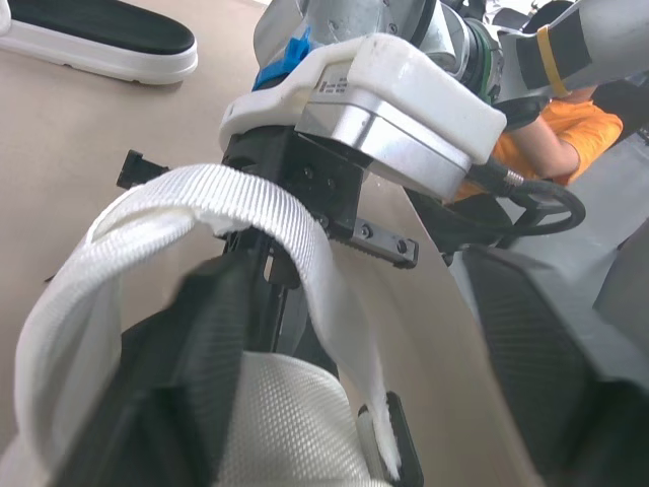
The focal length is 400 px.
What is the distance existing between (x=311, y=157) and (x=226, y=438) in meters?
0.093

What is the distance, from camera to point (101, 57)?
27.6 centimetres

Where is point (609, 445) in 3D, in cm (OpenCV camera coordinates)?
(4.8, 3.5, 6.8)

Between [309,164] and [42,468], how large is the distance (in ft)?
0.353

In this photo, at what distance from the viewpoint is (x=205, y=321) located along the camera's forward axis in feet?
0.228

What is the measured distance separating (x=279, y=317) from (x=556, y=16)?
0.319 m

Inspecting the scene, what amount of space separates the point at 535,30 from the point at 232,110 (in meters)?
0.275

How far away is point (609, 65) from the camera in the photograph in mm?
259

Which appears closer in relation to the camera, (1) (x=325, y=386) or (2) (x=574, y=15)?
(1) (x=325, y=386)

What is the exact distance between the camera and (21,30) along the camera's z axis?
0.833ft

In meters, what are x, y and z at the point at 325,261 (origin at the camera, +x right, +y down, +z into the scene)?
(-0.001, 0.005, 0.101)

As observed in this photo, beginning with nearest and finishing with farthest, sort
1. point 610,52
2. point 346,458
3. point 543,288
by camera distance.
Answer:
point 543,288, point 346,458, point 610,52

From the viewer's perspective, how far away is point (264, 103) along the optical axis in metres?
0.137

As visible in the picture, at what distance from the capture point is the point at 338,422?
107 millimetres

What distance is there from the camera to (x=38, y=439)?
79 mm

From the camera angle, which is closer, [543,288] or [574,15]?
[543,288]

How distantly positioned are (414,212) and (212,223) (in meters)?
0.273

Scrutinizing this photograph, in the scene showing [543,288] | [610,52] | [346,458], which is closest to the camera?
[543,288]

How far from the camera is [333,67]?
108mm

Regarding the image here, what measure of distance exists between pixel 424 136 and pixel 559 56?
9.64 inches

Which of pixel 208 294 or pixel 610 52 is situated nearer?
pixel 208 294

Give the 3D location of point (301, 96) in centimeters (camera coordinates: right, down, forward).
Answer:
(-0.8, -4.4, 12.2)

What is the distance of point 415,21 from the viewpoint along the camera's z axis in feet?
0.600
